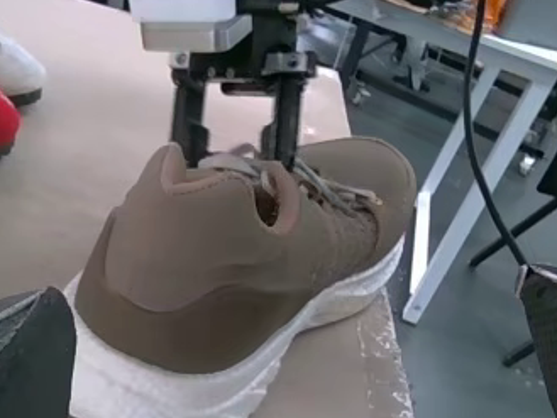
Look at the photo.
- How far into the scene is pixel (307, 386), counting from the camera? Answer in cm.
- Approx. 29.3 cm.
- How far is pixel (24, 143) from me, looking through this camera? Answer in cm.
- Approx. 40.2 cm.
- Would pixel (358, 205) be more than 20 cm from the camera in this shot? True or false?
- True.
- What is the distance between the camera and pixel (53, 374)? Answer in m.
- Approx. 0.085 m.
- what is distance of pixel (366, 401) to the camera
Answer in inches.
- Approx. 11.7 in.
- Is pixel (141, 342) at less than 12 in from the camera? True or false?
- True.
